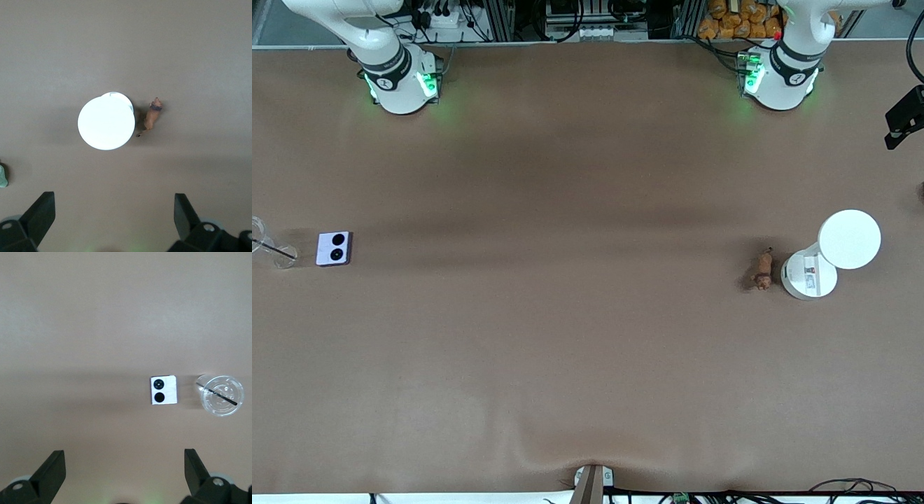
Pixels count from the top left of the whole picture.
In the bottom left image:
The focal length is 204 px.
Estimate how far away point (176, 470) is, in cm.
65.7
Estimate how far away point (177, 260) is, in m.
0.55
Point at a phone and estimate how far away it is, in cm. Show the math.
Position in the image: (163, 390)
Edge pixels: (163, 375), (164, 403)
Size in the image = sqrt((164 - 163)^2 + (403 - 375)^2) = 28 px
Actual size ≈ 8.4 cm
Depth = focal length * actual size / size in the image = 204 * 8.4 / 28 = 61.2 cm
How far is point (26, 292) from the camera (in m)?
0.58
